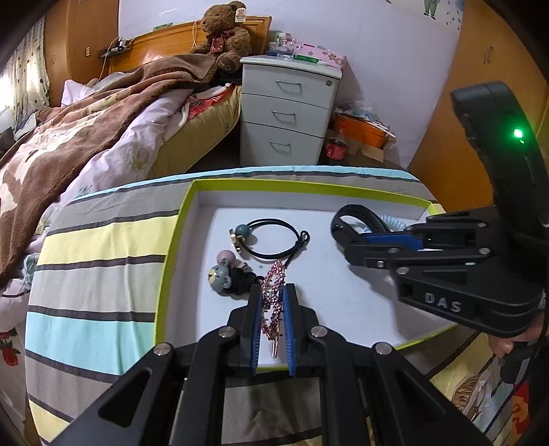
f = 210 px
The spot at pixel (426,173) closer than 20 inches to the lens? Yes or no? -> No
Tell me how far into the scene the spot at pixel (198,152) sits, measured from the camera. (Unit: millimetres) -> Close to 688 millimetres.
